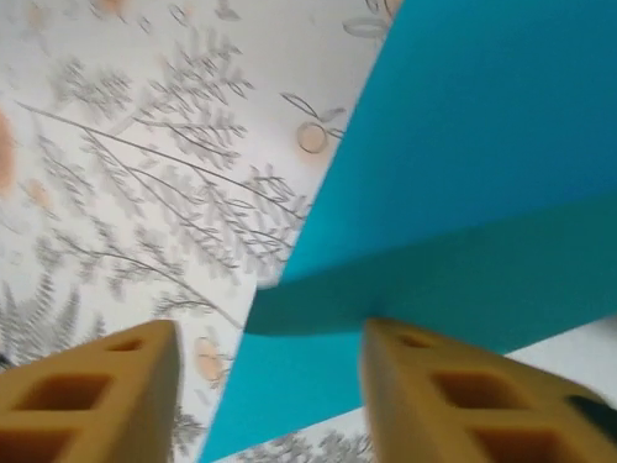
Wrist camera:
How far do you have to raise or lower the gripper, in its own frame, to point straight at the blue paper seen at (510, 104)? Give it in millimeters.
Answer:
It's 43 mm up in the gripper's frame.
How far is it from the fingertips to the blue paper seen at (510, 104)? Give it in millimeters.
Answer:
Distance is 63 mm.
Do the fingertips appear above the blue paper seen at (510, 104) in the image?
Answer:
No.
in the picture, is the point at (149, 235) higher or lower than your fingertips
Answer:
The point at (149, 235) is higher in the picture.
